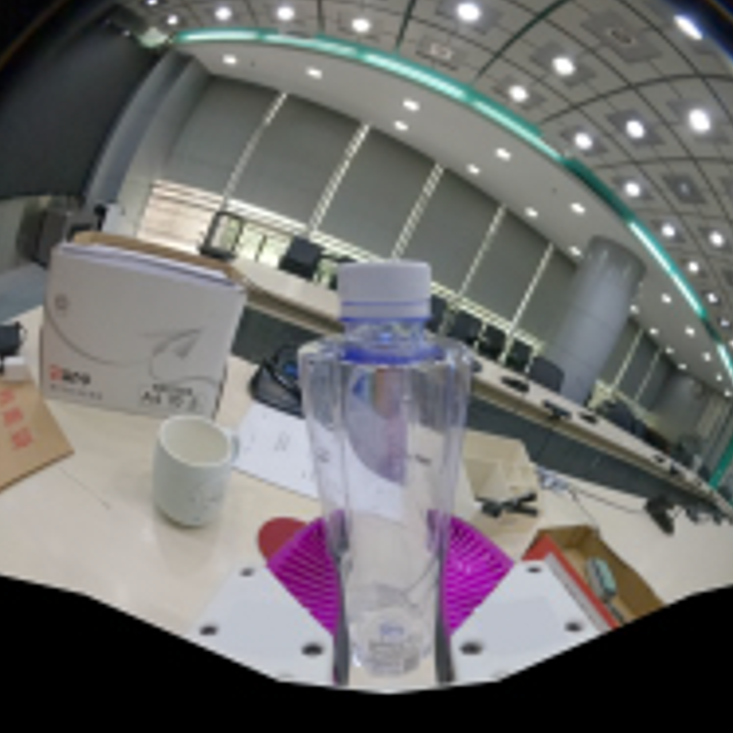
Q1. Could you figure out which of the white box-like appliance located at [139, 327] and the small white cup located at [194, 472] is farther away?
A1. the white box-like appliance

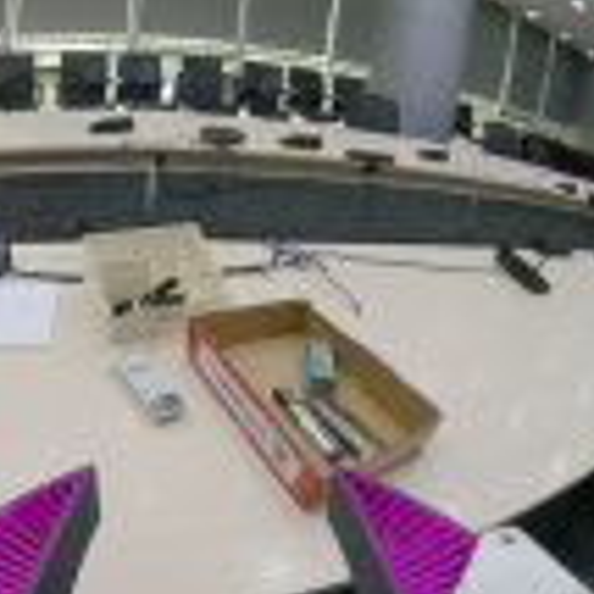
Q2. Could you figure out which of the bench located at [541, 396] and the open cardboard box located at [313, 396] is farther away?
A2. the bench

